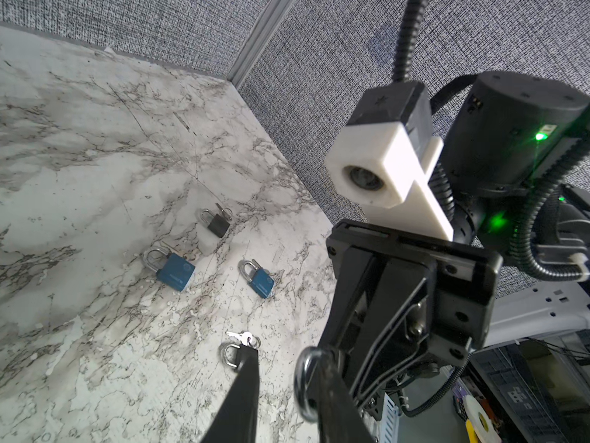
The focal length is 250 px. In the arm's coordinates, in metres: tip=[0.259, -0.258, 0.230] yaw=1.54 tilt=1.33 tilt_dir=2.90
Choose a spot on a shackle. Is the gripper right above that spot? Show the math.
Shackle: at (305, 377)
Going straight down, the gripper lands at: (284, 370)
Offset right in the image ~ -0.005 m (measured in the arm's xy plane; from this camera angle, the point appears right of the landing spot)
Offset up in the image ~ -0.006 m
Image right, in the arm's axes = (cos(yaw), sin(yaw)) = (cos(1.54), sin(1.54)) = (0.031, 1.000)
Image up, in the arm's axes = (-sin(yaw), cos(yaw)) = (-1.000, 0.031)
Move = offset right * image right + offset up * image up = -0.005 * (0.031, 1.000) + (-0.006) * (-1.000, 0.031) = (0.006, -0.005) m
Target = tip + move = (0.259, -0.258) + (0.006, -0.005) = (0.265, -0.263) m
Distance to move = sqrt(0.006**2 + (-0.005)**2) = 0.008 m
Lined up (within 0.02 m)? 0.008 < 0.02, so yes
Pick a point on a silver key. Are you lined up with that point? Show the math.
Silver key: at (241, 337)
Going straight down, the gripper lands at: (284, 370)
Offset right in the image ~ 0.113 m (measured in the arm's xy plane; from this camera angle, the point appears left of the landing spot)
Offset up in the image ~ 0.112 m
Image right, in the arm's axes = (cos(yaw), sin(yaw)) = (cos(1.54), sin(1.54)) = (0.031, 1.000)
Image up, in the arm's axes = (-sin(yaw), cos(yaw)) = (-1.000, 0.031)
Move = offset right * image right + offset up * image up = 0.113 * (0.031, 1.000) + 0.112 * (-1.000, 0.031) = (-0.108, 0.116) m
Target = tip + move = (0.259, -0.258) + (-0.108, 0.116) = (0.151, -0.142) m
Distance to move = sqrt((-0.108)**2 + 0.116**2) = 0.158 m
Lined up (within 0.02 m)? 0.158 >= 0.02, so no
